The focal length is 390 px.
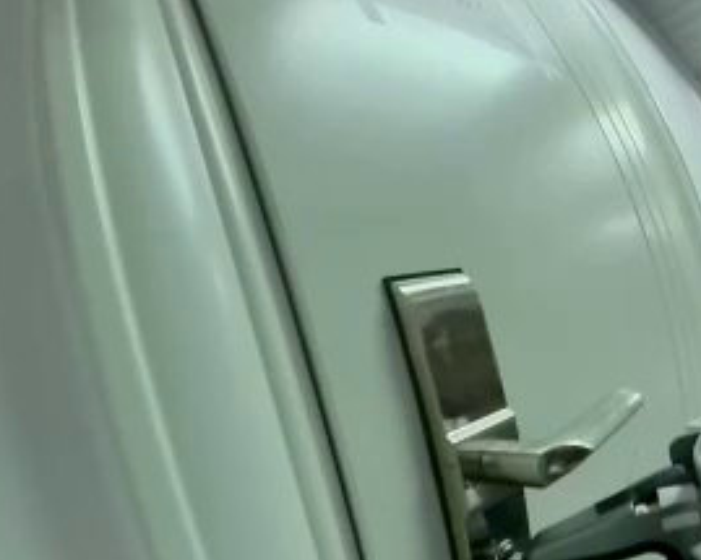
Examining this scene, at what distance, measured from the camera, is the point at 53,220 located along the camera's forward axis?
0.524 feet

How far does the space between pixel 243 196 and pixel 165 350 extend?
0.102 meters

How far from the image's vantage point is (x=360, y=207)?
258mm

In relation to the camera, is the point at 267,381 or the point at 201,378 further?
the point at 267,381

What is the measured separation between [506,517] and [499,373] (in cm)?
9.5

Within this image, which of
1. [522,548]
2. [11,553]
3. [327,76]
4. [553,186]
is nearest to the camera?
[11,553]

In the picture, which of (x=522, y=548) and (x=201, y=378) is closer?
(x=201, y=378)

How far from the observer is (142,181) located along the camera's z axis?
0.589ft

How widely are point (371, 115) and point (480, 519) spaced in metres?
0.281

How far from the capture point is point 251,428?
0.555 feet

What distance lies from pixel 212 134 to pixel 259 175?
36mm

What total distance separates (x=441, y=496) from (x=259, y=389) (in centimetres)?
13.2

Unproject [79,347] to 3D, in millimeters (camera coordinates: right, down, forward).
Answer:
(-118, 23, 147)

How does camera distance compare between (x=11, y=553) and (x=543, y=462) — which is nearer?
(x=11, y=553)

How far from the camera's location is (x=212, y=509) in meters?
0.139

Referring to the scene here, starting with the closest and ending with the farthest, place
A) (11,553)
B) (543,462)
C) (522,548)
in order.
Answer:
1. (11,553)
2. (543,462)
3. (522,548)

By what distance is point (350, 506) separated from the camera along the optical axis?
187 millimetres

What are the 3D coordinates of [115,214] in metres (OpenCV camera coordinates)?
(-0.102, -0.035, 0.164)

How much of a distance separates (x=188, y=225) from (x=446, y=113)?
0.819ft

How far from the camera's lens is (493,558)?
0.208m

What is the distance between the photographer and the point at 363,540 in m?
0.183

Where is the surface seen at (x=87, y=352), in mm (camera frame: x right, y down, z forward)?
(-111, 25, 143)

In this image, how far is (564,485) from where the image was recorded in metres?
0.282
